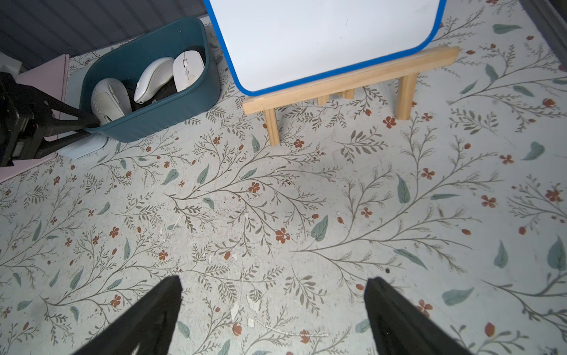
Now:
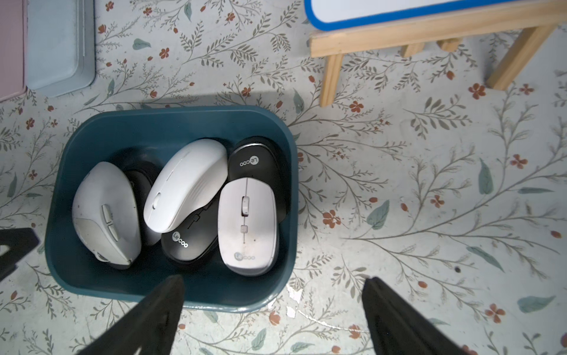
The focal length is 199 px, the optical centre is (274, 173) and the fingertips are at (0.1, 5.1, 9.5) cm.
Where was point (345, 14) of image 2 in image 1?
[265, 84]
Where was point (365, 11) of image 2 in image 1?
[278, 81]
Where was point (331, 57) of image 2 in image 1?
[266, 111]
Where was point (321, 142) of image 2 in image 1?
[272, 173]
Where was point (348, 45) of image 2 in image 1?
[268, 104]
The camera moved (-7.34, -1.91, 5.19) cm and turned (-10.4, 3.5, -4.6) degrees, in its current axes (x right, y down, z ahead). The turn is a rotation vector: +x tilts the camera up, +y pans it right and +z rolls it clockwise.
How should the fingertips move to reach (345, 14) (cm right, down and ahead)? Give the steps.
Match in image 1: (265, 84)
Lens distortion: small
Without the rotation = (265, 84) rotated by (10.4, -3.5, 4.6) degrees = (261, 35)
Shift in x = 261 - 345 = -84 px
Pixels from centre = 261 - 274 = -13 px
Depth = (focal length * move right - pixels from centre * move ahead) / shift = (199 * (-7.34) - (-13) * 5.19) / (-84) = (-1460.66 - (-67.47)) / (-84) = -1393.19 / (-84) = 16.6 cm
Right of the camera ~ 5.9 cm
Down from the camera ~ -12.5 cm
From the fingertips = (right, down, depth) - fingertips = (5.9, -12.5, 16.6) - (0.1, 5.1, 9.5) = (5.8, -17.6, 7.1) cm
Between the fingers? no
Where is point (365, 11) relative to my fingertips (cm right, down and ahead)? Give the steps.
Match in image 1: (278, 81)
Lens distortion: small
Without the rotation = (278, 81) rotated by (10.4, -3.5, 4.6) degrees = (275, 33)
Shift in x = 275 - 365 = -90 px
Pixels from centre = 275 - 274 = 1 px
Depth = (focal length * move right - pixels from centre * move ahead) / shift = (199 * (-7.34) - 1 * 5.19) / (-90) = (-1460.66 - 5.19) / (-90) = -1465.85 / (-90) = 16.3 cm
Right of the camera ~ 7.5 cm
Down from the camera ~ -12.4 cm
From the fingertips = (right, down, depth) - fingertips = (7.5, -12.4, 16.3) - (0.1, 5.1, 9.5) = (7.4, -17.5, 6.8) cm
Between the fingers? no
